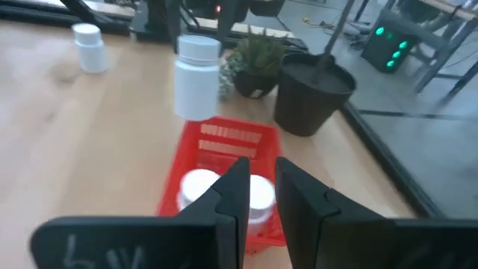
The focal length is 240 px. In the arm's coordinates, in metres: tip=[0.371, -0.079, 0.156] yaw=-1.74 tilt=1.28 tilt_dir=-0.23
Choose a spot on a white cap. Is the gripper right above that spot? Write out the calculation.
White cap: pixel (87, 32)
Going straight down, the gripper lands: below the image
Offset right in the image ~ -0.239 m
Offset up in the image ~ 0.316 m
Image right, in the arm's axes = (cos(yaw), sin(yaw)) = (cos(-1.74), sin(-1.74)) = (-0.168, -0.986)
Image up, in the arm's axes = (-sin(yaw), cos(yaw)) = (0.986, -0.168)
Move = offset right * image right + offset up * image up = -0.239 * (-0.168, -0.986) + 0.316 * (0.986, -0.168) = (0.352, 0.183) m
Target = tip + move = (0.371, -0.079) + (0.352, 0.183) = (0.723, 0.104) m
Distance to move = sqrt(0.352**2 + 0.183**2) = 0.397 m
Lined up (within 0.02 m)? 0.397 >= 0.02, so no
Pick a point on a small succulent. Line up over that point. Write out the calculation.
Small succulent: pixel (261, 49)
Going straight down, the gripper lands: below the image
Offset right in the image ~ 0.034 m
Offset up in the image ~ 0.315 m
Image right, in the arm's axes = (cos(yaw), sin(yaw)) = (cos(-1.74), sin(-1.74)) = (-0.168, -0.986)
Image up, in the arm's axes = (-sin(yaw), cos(yaw)) = (0.986, -0.168)
Move = offset right * image right + offset up * image up = 0.034 * (-0.168, -0.986) + 0.315 * (0.986, -0.168) = (0.305, -0.086) m
Target = tip + move = (0.371, -0.079) + (0.305, -0.086) = (0.676, -0.165) m
Distance to move = sqrt(0.305**2 + (-0.086)**2) = 0.317 m
Lined up to begin with (within 0.02 m)? 0.317 >= 0.02, so no
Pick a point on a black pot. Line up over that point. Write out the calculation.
Black pot: pixel (308, 104)
Going straight down, the gripper lands: below the image
Offset right in the image ~ 0.106 m
Offset up in the image ~ 0.229 m
Image right, in the arm's axes = (cos(yaw), sin(yaw)) = (cos(-1.74), sin(-1.74)) = (-0.168, -0.986)
Image up, in the arm's axes = (-sin(yaw), cos(yaw)) = (0.986, -0.168)
Move = offset right * image right + offset up * image up = 0.106 * (-0.168, -0.986) + 0.229 * (0.986, -0.168) = (0.208, -0.143) m
Target = tip + move = (0.371, -0.079) + (0.208, -0.143) = (0.579, -0.222) m
Distance to move = sqrt(0.208**2 + (-0.143)**2) = 0.252 m
Lined up to begin with (within 0.02 m)? 0.252 >= 0.02, so no
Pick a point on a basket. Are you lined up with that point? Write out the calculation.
Basket: pixel (219, 139)
Going straight down, the gripper lands: below the image
Offset right in the image ~ -0.012 m
Offset up in the image ~ 0.172 m
Image right, in the arm's axes = (cos(yaw), sin(yaw)) = (cos(-1.74), sin(-1.74)) = (-0.168, -0.986)
Image up, in the arm's axes = (-sin(yaw), cos(yaw)) = (0.986, -0.168)
Move = offset right * image right + offset up * image up = -0.012 * (-0.168, -0.986) + 0.172 * (0.986, -0.168) = (0.172, -0.017) m
Target = tip + move = (0.371, -0.079) + (0.172, -0.017) = (0.543, -0.096) m
Distance to move = sqrt(0.172**2 + (-0.017)**2) = 0.173 m
Lined up (within 0.02 m)? 0.173 >= 0.02, so no
